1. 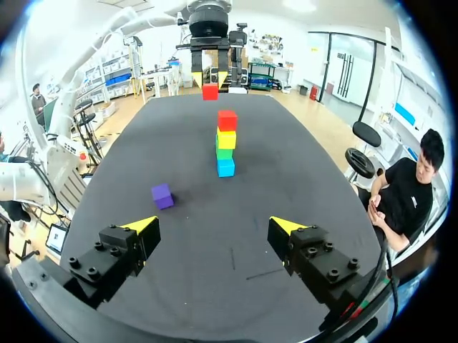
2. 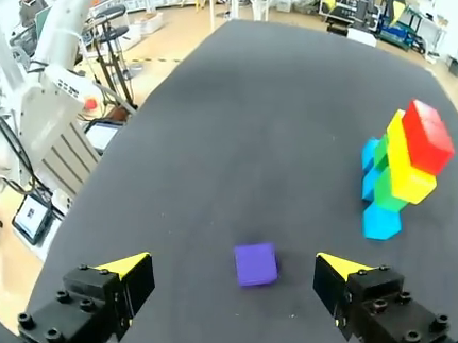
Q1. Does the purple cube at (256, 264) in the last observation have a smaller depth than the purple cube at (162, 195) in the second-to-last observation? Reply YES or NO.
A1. YES

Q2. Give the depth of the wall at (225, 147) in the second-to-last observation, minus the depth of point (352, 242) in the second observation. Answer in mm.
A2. 86

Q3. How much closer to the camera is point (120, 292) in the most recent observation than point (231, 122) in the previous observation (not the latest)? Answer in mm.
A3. 187

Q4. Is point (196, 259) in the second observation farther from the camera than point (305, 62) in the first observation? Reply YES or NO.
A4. NO

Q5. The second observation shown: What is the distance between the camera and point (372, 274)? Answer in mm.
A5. 63

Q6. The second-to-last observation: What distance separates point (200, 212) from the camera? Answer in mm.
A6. 247

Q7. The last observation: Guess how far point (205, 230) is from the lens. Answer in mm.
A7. 208

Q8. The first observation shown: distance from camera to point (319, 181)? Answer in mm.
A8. 299

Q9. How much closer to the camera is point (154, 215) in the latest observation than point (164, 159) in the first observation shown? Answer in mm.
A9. 127

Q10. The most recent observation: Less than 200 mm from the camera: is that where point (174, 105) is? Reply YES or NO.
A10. NO

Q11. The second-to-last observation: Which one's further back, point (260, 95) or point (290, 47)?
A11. point (290, 47)

